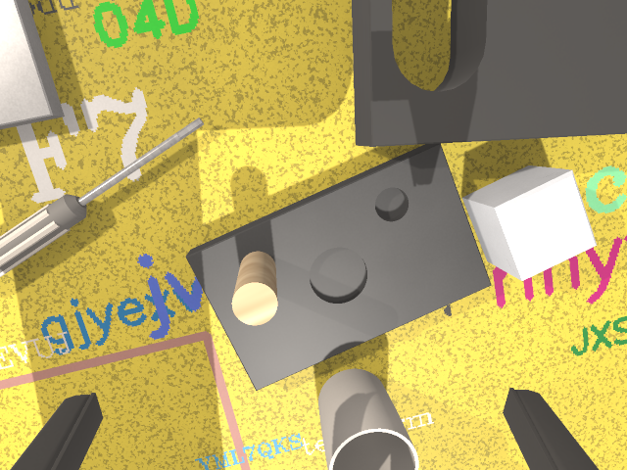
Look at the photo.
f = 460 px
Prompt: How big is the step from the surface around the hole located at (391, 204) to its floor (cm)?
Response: 0.5

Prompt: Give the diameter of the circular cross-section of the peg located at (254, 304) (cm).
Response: 1.4

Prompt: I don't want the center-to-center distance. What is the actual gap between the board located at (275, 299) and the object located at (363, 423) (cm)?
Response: 1.4

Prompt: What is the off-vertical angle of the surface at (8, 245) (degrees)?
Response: 82

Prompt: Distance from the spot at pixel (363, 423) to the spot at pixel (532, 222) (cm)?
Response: 9.3

